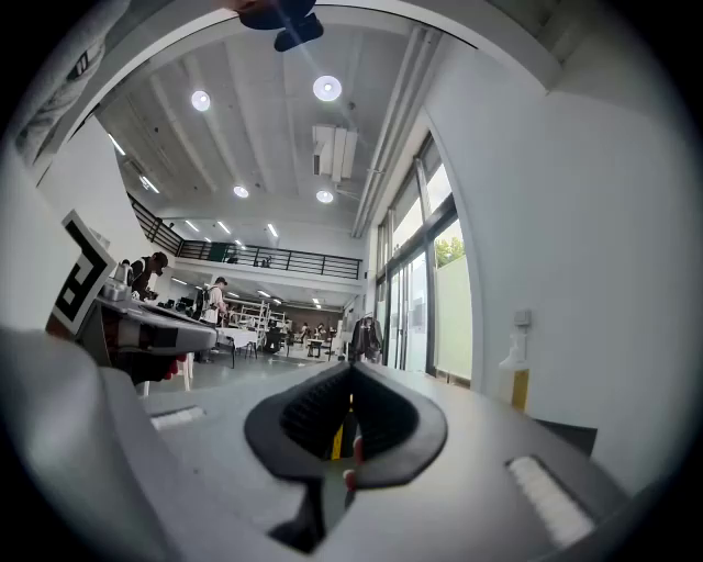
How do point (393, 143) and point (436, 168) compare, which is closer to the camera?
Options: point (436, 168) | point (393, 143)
point (436, 168)
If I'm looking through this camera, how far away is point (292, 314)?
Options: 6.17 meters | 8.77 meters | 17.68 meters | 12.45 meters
6.17 meters
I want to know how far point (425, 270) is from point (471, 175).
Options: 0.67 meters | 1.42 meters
1.42 meters
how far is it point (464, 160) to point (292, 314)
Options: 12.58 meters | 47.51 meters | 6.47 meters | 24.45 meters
6.47 meters
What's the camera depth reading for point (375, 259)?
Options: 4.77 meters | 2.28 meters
4.77 meters
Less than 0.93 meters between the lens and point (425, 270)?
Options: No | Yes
No
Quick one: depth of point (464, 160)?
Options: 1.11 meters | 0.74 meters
1.11 meters
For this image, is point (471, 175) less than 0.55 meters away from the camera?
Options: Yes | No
No
